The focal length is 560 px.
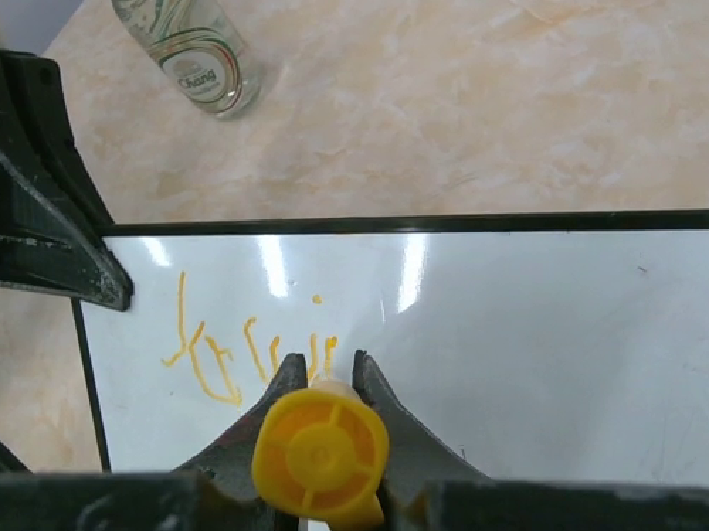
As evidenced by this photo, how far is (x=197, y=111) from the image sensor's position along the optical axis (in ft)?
1.653

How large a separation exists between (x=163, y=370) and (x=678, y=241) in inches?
8.27

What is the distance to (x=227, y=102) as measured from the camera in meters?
0.457

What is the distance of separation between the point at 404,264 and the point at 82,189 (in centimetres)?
16.4

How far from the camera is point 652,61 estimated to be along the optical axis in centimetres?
35.4

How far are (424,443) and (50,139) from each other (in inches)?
9.63

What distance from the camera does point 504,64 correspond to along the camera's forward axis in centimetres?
39.7

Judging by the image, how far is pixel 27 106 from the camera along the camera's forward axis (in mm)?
255

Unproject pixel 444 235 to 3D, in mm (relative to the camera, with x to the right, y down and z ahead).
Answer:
(30, -10, 186)

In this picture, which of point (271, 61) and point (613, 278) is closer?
point (613, 278)

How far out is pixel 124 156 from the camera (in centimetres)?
51.6

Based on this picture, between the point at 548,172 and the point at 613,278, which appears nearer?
the point at 613,278

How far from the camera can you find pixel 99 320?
263 mm

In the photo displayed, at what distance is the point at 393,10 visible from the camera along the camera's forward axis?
0.465 metres

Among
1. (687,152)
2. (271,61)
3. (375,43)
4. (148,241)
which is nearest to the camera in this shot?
(148,241)

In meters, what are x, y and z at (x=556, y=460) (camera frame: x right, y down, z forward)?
(0.068, 0.066, 0.183)

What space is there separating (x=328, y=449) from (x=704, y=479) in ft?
0.479

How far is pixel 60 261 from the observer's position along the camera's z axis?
25.4 cm

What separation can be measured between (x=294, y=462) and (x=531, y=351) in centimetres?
12.3

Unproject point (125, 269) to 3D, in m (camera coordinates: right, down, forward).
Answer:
(-0.104, 0.002, 0.250)

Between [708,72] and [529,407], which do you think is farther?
[708,72]

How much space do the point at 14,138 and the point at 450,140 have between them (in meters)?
0.259

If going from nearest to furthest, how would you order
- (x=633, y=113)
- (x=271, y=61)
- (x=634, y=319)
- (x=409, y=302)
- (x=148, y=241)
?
(x=634, y=319) < (x=409, y=302) < (x=148, y=241) < (x=633, y=113) < (x=271, y=61)
